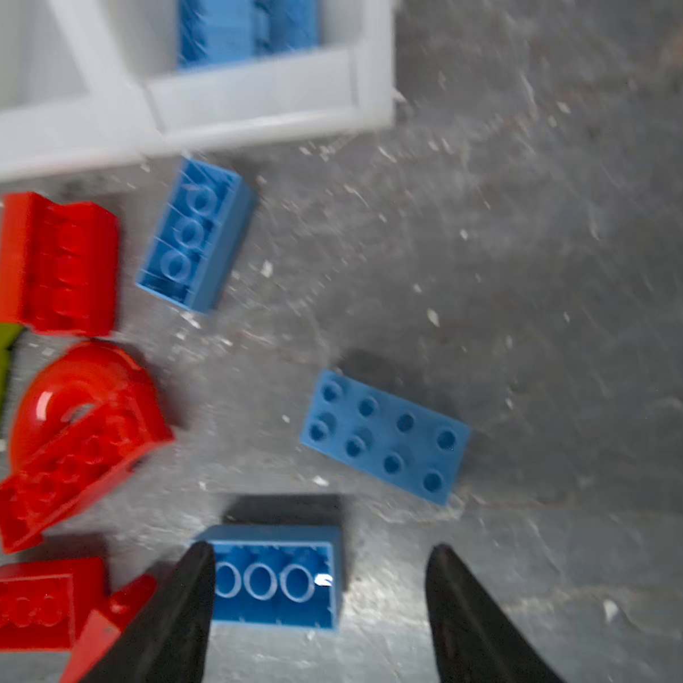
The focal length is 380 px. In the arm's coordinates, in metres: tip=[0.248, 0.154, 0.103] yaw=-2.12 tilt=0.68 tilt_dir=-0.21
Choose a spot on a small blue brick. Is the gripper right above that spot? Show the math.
Small blue brick: pixel (399, 442)
Going straight down, the gripper lands at: (366, 489)
Error right in the image ≈ 0.016 m
Error up in the image ≈ 0.022 m
Image right, in the arm's axes = (cos(yaw), sin(yaw)) = (cos(-2.12), sin(-2.12)) = (-0.522, -0.853)
Image up, in the arm's axes = (-sin(yaw), cos(yaw)) = (0.853, -0.522)
Move = error right × image right + error up × image up = 0.016 × (-0.522, -0.853) + 0.022 × (0.853, -0.522) = (0.010, -0.025) m
Goal = tip + move = (0.248, 0.154) + (0.010, -0.025) = (0.258, 0.129) m
Distance to move = √(0.010² + (-0.025)²) = 0.027 m
Lined up (within 0.02 m)? 0.027 ≥ 0.02, so no
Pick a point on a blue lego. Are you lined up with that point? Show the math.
Blue lego: pixel (183, 274)
Going straight down, the gripper lands at: (366, 489)
Error right in the image ≈ -0.082 m
Error up in the image ≈ 0.093 m
Image right, in the arm's axes = (cos(yaw), sin(yaw)) = (cos(-2.12), sin(-2.12)) = (-0.522, -0.853)
Image up, in the arm's axes = (-sin(yaw), cos(yaw)) = (0.853, -0.522)
Move = error right × image right + error up × image up = -0.082 × (-0.522, -0.853) + 0.093 × (0.853, -0.522) = (0.122, 0.021) m
Goal = tip + move = (0.248, 0.154) + (0.122, 0.021) = (0.370, 0.175) m
Distance to move = √(0.122² + 0.021²) = 0.124 m
Lined up (within 0.02 m)? 0.124 ≥ 0.02, so no
